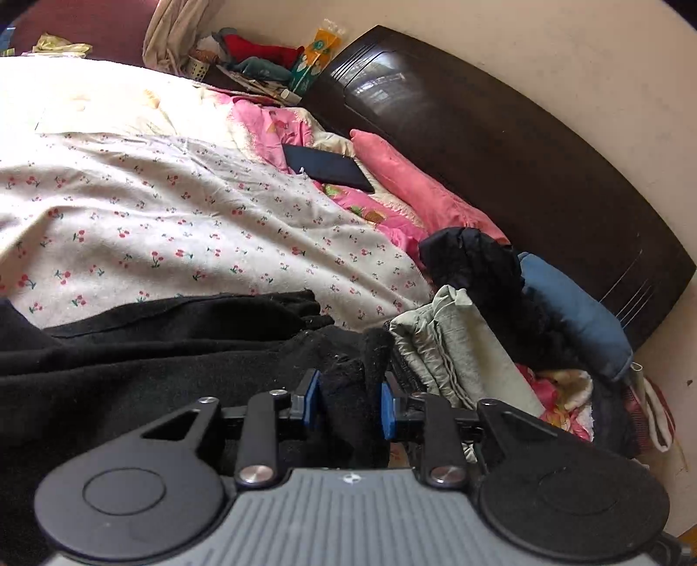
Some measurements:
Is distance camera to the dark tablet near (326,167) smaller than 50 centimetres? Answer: no
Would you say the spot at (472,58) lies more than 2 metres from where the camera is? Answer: no
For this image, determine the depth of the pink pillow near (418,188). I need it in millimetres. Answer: 625 millimetres, roughly.
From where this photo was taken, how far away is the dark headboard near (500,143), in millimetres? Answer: Roughly 838 millimetres from the viewpoint.
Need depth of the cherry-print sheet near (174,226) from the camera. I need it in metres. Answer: It's about 0.309 metres away.
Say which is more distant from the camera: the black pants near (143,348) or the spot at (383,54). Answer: The spot at (383,54), I'd say.
